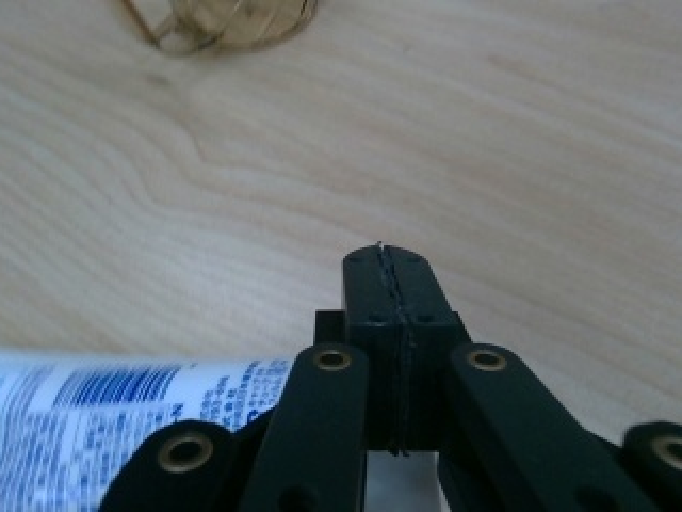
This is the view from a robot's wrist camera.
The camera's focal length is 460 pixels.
**Question:** Give me the depth of the spot at <636, 299>.
(A) 13.9 centimeters (B) 6.8 centimeters
**Answer:** A

**Question:** Give me the depth of the spot at <395, 225>.
(A) 16.1 centimeters (B) 10.8 centimeters
**Answer:** A

**Question:** Give me the depth of the spot at <267, 361>.
(A) 63.5 centimeters (B) 12.7 centimeters (C) 21.7 centimeters (D) 37.1 centimeters
**Answer:** B

**Question:** Give me the depth of the spot at <371, 80>.
(A) 12.3 centimeters (B) 19.9 centimeters
**Answer:** B

**Question:** Give me the depth of the spot at <314, 242>.
(A) 137.3 centimeters (B) 16.0 centimeters (C) 67.1 centimeters (D) 32.8 centimeters
**Answer:** B

**Question:** Give me the depth of the spot at <56, 33>.
(A) 24.0 centimeters (B) 46.3 centimeters
**Answer:** A

**Question:** What is the distance between the camera and the spot at <644, 62>?
(A) 31.8 centimeters (B) 6.8 centimeters (C) 11.3 centimeters (D) 19.0 centimeters
**Answer:** D

